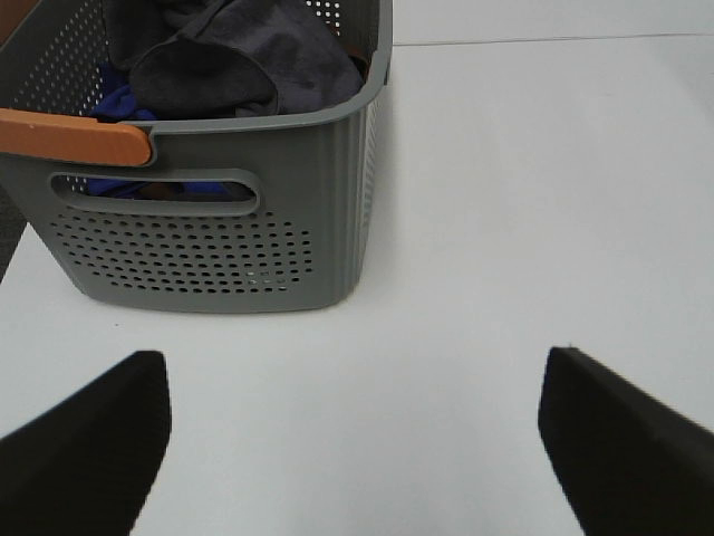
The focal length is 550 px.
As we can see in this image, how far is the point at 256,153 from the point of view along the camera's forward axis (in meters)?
0.297

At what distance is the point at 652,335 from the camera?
42.1cm

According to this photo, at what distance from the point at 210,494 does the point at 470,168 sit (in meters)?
0.370

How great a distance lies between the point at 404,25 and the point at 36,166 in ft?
1.832

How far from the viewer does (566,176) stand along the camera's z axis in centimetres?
54.1

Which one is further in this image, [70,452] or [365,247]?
[365,247]

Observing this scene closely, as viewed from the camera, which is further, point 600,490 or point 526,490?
point 526,490

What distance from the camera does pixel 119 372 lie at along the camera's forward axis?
103 millimetres

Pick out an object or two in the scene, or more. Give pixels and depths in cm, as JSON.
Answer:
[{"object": "blue cloth", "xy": [117, 101], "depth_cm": 51.0}, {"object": "dark charcoal-grey towel", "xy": [240, 61], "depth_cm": 43.3}, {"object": "grey perforated basket", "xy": [213, 239], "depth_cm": 35.4}, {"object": "orange-brown handle", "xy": [73, 139], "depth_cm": 28.3}]

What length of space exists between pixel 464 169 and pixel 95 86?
1.162 feet

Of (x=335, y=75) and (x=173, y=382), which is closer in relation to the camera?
(x=173, y=382)

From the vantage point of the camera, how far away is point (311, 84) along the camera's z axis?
0.501 meters

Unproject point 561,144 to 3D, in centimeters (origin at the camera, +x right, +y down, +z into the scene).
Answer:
(21.4, -10.3, 57.4)

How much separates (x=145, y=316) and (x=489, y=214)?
12.12 inches

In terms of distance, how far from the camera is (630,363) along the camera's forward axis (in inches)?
15.94

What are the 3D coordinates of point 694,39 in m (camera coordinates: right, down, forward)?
(0.438, -0.263, 0.717)

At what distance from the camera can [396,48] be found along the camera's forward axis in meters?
0.705

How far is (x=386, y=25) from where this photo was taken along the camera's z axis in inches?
14.61
